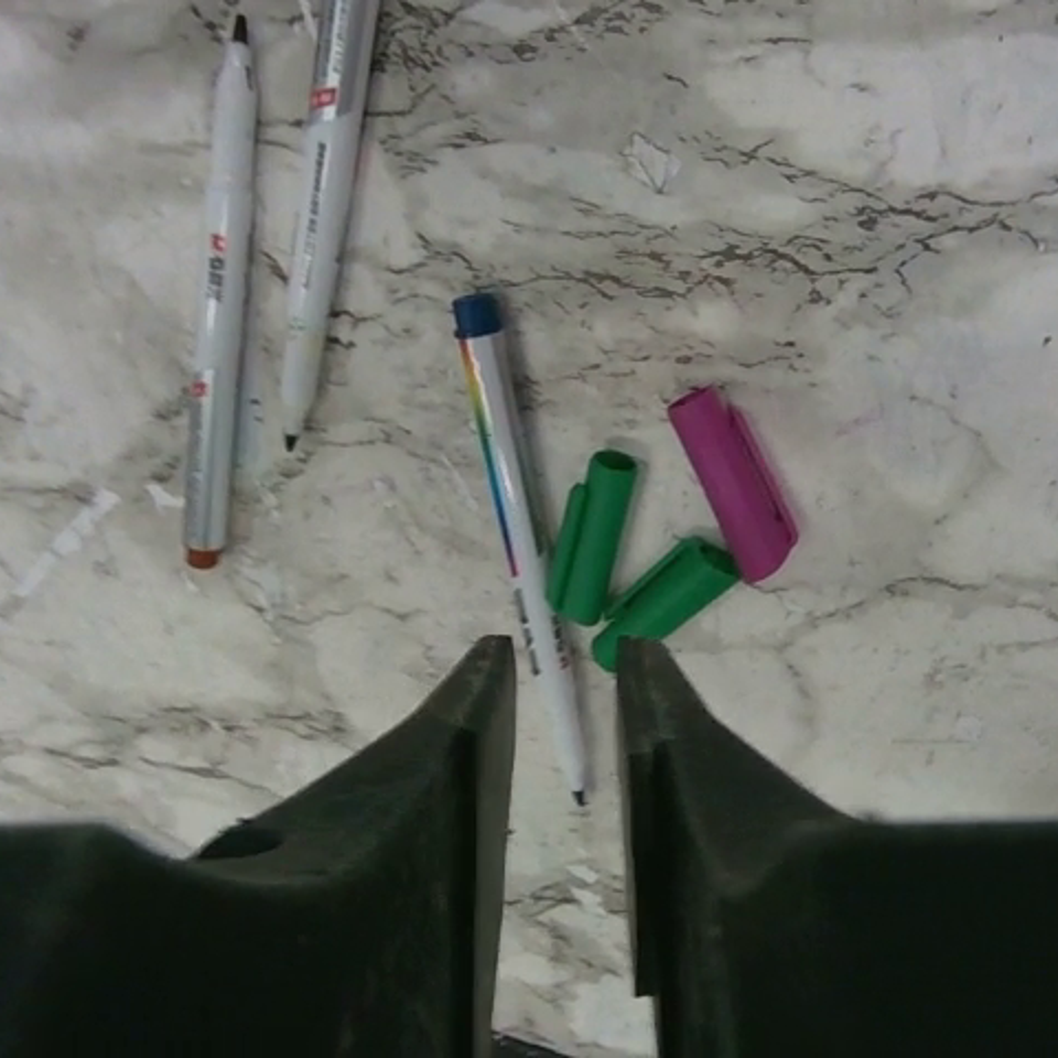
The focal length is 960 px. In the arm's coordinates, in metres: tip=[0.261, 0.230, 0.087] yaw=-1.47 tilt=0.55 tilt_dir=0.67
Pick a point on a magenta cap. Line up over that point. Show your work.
Magenta cap: pixel (713, 428)
Going straight down, the gripper lands at: (680, 492)
Gap right in the image ≈ 0.009 m
Gap up in the image ≈ 0.018 m
Image right, in the arm's axes = (cos(yaw), sin(yaw)) = (cos(-1.47), sin(-1.47)) = (0.101, -0.995)
Image up, in the arm's axes = (-sin(yaw), cos(yaw)) = (0.995, 0.101)
Move = gap right × image right + gap up × image up = 0.009 × (0.101, -0.995) + 0.018 × (0.995, 0.101) = (0.019, -0.007) m
New position = tip + move = (0.261, 0.230) + (0.019, -0.007) = (0.280, 0.223) m
Length of the move = √(0.019² + (-0.007)²) = 0.02025 m
Lined up to begin with (within 0.02 m)? 0.02025 ≥ 0.02, so no
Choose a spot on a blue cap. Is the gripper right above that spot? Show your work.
Blue cap: pixel (479, 309)
Going straight down, the gripper lands at: (680, 492)
Gap right in the image ≈ -0.041 m
Gap up in the image ≈ 0.039 m
Image right, in the arm's axes = (cos(yaw), sin(yaw)) = (cos(-1.47), sin(-1.47)) = (0.101, -0.995)
Image up, in the arm's axes = (-sin(yaw), cos(yaw)) = (0.995, 0.101)
Move = gap right × image right + gap up × image up = -0.041 × (0.101, -0.995) + 0.039 × (0.995, 0.101) = (0.035, 0.045) m
New position = tip + move = (0.261, 0.230) + (0.035, 0.045) = (0.296, 0.275) m
Length of the move = √(0.035² + 0.045²) = 0.057 m
Lined up (within 0.02 m)? 0.057 ≥ 0.02, so no
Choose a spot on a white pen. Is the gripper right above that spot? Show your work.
White pen: pixel (232, 120)
Going straight down, the gripper lands at: (680, 492)
Gap right in the image ≈ -0.095 m
Gap up in the image ≈ 0.076 m
Image right, in the arm's axes = (cos(yaw), sin(yaw)) = (cos(-1.47), sin(-1.47)) = (0.101, -0.995)
Image up, in the arm's axes = (-sin(yaw), cos(yaw)) = (0.995, 0.101)
Move = gap right × image right + gap up × image up = -0.095 × (0.101, -0.995) + 0.076 × (0.995, 0.101) = (0.066, 0.102) m
New position = tip + move = (0.261, 0.230) + (0.066, 0.102) = (0.327, 0.332) m
Length of the move = √(0.066² + 0.102²) = 0.121 m
Lined up (within 0.02 m)? 0.121 ≥ 0.02, so no
